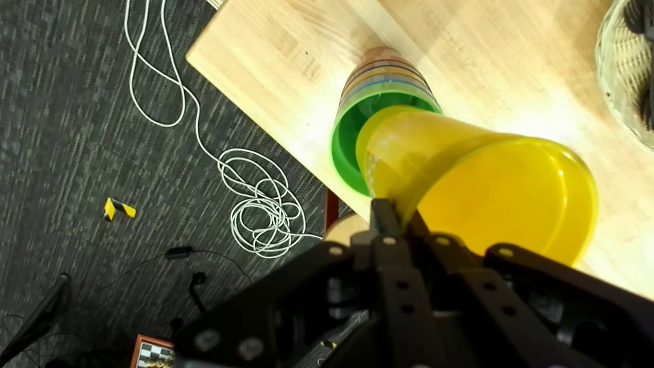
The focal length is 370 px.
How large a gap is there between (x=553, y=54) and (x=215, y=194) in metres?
1.589

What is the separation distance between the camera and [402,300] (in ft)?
0.295

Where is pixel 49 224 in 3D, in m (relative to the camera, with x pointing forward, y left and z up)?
(2.023, 1.499, -0.219)

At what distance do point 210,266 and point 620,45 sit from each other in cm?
195.6

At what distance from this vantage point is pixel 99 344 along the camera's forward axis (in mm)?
2476

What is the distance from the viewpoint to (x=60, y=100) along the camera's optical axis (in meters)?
1.668

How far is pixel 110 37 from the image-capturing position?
1.512 metres

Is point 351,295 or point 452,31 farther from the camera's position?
point 452,31

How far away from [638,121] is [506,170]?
391 millimetres

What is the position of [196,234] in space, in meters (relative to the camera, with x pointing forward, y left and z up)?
(1.939, 0.675, -0.263)

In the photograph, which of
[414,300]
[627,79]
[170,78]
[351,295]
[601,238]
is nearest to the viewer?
[414,300]

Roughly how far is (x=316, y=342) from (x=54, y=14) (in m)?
1.901

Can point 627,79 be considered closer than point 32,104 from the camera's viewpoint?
Yes

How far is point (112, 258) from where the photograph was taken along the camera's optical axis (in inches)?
82.27

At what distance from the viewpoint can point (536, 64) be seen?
47.5 centimetres

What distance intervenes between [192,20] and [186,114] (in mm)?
388

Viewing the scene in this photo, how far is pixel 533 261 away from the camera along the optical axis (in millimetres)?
114

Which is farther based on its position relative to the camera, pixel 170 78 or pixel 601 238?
pixel 170 78

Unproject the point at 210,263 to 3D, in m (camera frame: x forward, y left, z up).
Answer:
(2.023, 0.629, -0.432)

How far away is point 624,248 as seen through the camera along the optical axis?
1.922ft

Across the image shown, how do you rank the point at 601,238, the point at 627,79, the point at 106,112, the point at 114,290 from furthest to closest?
the point at 114,290
the point at 106,112
the point at 601,238
the point at 627,79

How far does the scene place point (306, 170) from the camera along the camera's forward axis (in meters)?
1.692

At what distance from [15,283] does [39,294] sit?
0.481ft
